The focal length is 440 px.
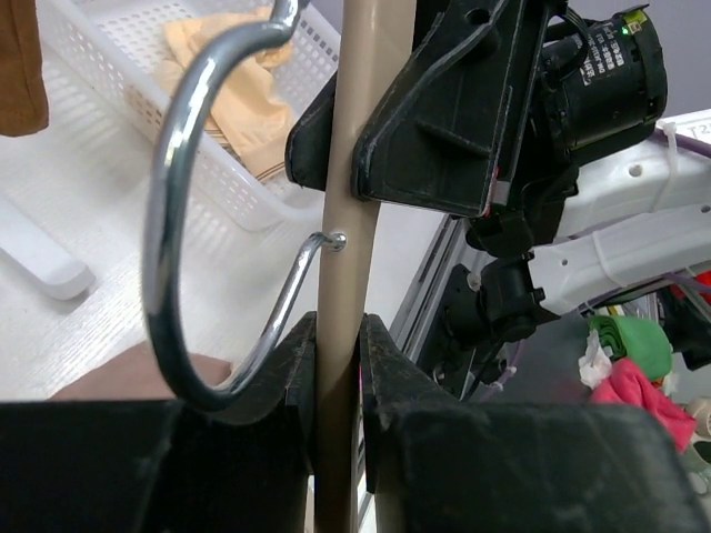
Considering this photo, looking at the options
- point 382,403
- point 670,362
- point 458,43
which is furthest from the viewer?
point 670,362

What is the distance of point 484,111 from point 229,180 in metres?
0.28

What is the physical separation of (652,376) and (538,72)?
0.71 m

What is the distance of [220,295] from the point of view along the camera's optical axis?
0.41m

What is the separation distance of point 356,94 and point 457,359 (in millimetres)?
482

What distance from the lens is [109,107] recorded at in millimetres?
419

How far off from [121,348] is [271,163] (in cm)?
24.4

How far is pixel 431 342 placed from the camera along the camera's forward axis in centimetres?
53.6

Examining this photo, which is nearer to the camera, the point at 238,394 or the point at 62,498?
the point at 62,498

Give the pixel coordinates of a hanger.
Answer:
[342, 289]

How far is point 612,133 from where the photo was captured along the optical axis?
0.760 feet

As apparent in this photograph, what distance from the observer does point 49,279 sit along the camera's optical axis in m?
0.32

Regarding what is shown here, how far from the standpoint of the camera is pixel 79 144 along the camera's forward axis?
0.39 metres

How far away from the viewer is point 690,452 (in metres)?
0.66

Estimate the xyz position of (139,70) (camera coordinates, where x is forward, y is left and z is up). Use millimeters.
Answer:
(331, 169, 156)

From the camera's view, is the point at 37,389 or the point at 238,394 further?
the point at 37,389

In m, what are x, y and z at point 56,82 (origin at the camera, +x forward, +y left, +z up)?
(0.398, 0.280, 0.176)

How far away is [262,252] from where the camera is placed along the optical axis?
456mm
